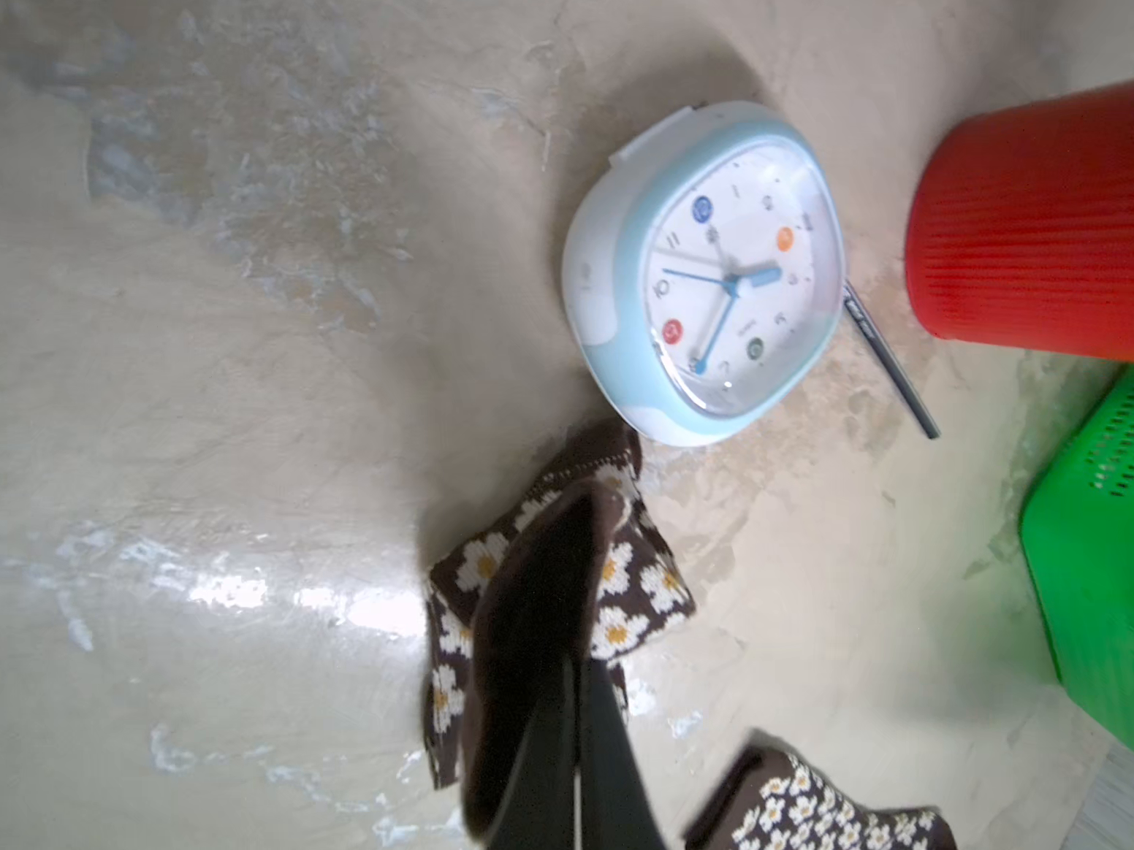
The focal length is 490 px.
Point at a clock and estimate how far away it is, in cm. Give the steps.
Location: (705, 242)
Endpoints: (636, 138), (776, 403)
Apparent size = √((776 − 636)² + (403 − 138)²) = 300 px
Actual size ≈ 9.2 cm
Distance from the camera = focal length × actual size ÷ apparent size = 490 × 9.2 ÷ 300 = 15.0 cm
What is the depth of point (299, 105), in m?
0.13
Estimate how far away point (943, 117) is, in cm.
22.1
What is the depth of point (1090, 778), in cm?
53.8
